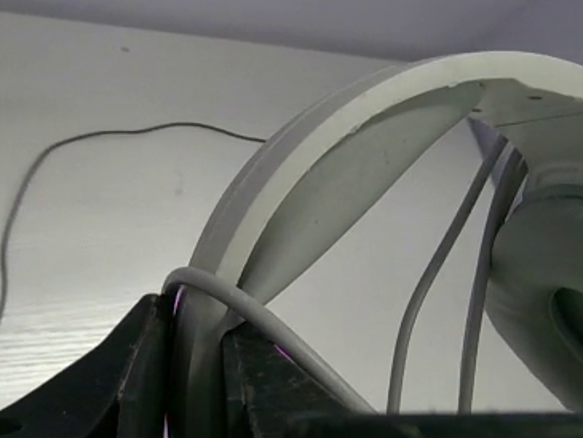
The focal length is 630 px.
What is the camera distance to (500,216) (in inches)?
7.96

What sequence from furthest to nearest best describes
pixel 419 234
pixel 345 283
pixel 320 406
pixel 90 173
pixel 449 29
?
pixel 449 29 > pixel 419 234 > pixel 345 283 > pixel 90 173 > pixel 320 406

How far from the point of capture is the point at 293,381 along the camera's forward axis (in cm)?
9.2

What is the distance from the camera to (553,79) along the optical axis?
6.08 inches

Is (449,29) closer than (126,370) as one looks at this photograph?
No

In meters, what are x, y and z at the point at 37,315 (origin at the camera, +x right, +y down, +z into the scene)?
(-0.199, 0.076, 0.469)

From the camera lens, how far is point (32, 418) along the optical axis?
2.88 inches

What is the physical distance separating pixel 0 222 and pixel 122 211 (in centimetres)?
10.6

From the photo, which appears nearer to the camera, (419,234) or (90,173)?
(90,173)

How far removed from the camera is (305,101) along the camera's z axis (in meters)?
0.731

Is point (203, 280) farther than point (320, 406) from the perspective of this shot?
Yes

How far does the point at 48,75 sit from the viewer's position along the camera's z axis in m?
0.564

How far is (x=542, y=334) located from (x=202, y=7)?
1.804 feet

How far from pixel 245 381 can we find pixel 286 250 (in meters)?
0.049

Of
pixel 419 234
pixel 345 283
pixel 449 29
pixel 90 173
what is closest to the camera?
pixel 90 173

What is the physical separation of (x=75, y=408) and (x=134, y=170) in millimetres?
512

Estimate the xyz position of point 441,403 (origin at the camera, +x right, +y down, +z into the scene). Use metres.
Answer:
(0.151, 0.188, 0.647)

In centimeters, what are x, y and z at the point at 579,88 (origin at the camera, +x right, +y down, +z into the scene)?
(6.8, -3.1, 15.9)

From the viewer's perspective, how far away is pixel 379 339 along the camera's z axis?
25.16 inches

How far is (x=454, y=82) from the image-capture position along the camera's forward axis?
0.144 metres

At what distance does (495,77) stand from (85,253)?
0.429 m

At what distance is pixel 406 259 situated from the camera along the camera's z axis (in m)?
0.708

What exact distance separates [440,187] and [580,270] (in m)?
0.618
